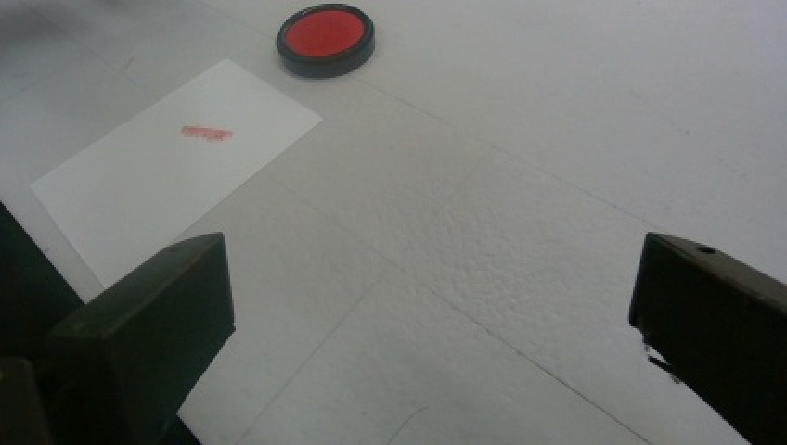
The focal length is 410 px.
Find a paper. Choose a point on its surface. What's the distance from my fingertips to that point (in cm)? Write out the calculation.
Where the fingertips would meet: at (424, 245), depth ~ 11.2 cm
Paper: at (140, 184), depth ~ 23.4 cm
Ahead = object depth - fingertip depth = 23.4 - 11.2 = 12.2 cm
Right of the fingertips ~ -15.6 cm
Down from the fingertips ~ -2.8 cm
Total distance = sqrt(ahead**2 + right**2 + down**2) = sqrt(12.2**2 + (-15.6)**2 + (-2.8)**2) = 20.0 cm
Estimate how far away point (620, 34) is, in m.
0.28
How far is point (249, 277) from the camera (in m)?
0.20
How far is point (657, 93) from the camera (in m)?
0.24
